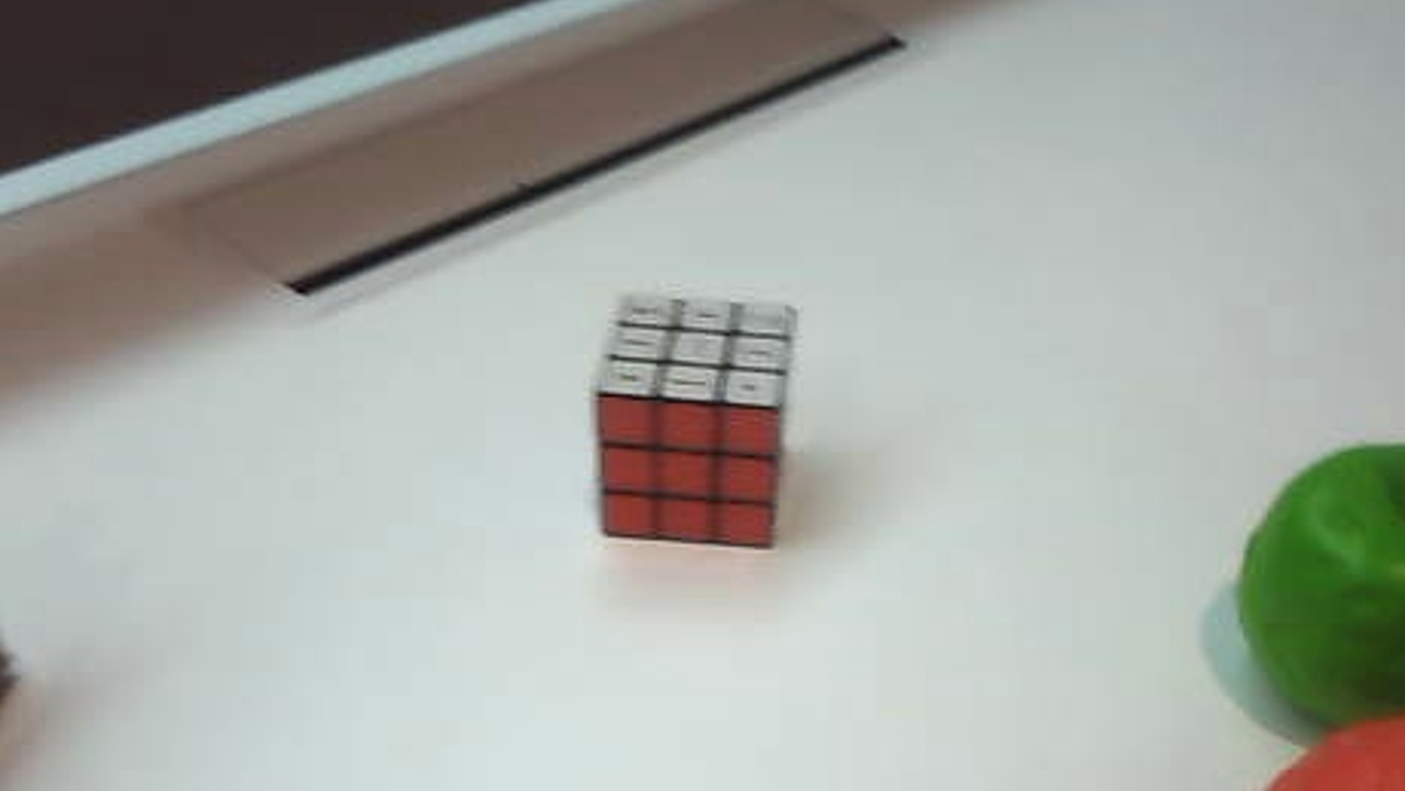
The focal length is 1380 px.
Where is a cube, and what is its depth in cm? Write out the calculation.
Location: (691, 377)
Edge pixels: (680, 538), (700, 300)
Span in pixels = √((700 - 680)² + (538 - 300)²) = 239 px
True span ≈ 7.7 cm
Distance from the camera = focal length · true span / span in pixels = 1380 · 7.7 / 239 = 44.5 cm
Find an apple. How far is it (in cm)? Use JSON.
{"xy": [1397, 575], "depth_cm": 35.4}
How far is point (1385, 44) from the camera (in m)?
0.758
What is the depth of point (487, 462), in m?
0.479
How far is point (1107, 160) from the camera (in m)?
0.652
